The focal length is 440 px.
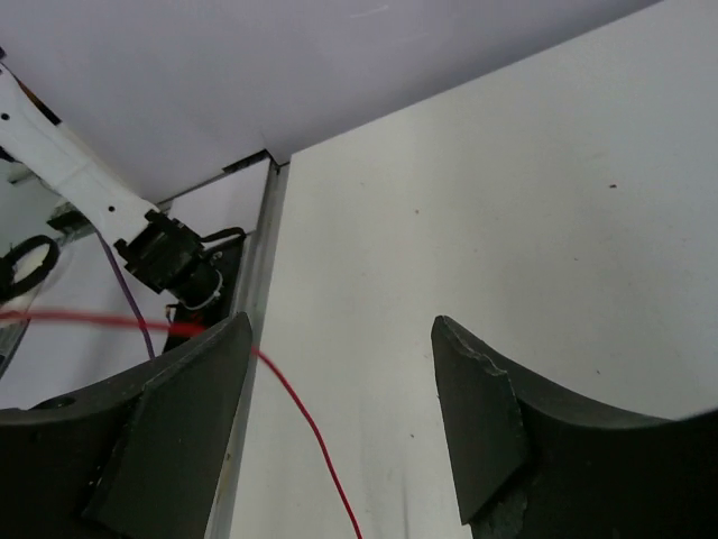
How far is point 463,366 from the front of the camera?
0.113 meters

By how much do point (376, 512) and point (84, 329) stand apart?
23.77 inches

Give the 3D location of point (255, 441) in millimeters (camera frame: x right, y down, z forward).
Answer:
(-104, 166, 438)

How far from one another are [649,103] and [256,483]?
580 mm

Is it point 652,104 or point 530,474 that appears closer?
point 530,474

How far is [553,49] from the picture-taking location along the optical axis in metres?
0.634

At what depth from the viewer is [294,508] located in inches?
14.95

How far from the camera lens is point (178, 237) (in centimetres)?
51.6

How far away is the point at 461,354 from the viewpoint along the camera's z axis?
115 mm

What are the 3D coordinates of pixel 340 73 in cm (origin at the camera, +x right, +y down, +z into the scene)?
(-3.0, -32.5, 70.3)

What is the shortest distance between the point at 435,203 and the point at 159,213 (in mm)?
325

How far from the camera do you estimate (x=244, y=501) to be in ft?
1.325

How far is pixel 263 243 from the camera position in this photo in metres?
0.663

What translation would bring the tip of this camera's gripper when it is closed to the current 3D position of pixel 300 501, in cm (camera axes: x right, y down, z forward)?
(-4.5, 18.0, 23.1)

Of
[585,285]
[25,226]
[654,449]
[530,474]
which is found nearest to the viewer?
[654,449]

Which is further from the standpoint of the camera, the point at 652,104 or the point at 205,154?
the point at 205,154

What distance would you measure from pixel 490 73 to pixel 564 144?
0.740 ft

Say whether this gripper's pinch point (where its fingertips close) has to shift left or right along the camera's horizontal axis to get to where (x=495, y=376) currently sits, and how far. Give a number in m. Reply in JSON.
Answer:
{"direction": "right", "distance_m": 0.035}

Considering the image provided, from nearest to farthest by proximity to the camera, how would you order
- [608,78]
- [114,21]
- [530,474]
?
[530,474] → [608,78] → [114,21]

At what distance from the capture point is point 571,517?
0.209 ft

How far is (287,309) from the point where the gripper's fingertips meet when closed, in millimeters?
398

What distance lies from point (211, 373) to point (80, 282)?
0.877 meters

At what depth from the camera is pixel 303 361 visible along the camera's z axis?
0.477 m

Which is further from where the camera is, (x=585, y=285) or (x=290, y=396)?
(x=290, y=396)

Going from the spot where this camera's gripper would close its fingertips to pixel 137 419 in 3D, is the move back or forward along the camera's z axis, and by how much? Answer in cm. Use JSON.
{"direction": "back", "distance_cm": 7.6}

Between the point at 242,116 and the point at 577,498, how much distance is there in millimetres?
795

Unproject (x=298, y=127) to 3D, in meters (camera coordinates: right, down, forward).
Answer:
(-0.107, -0.263, 0.774)
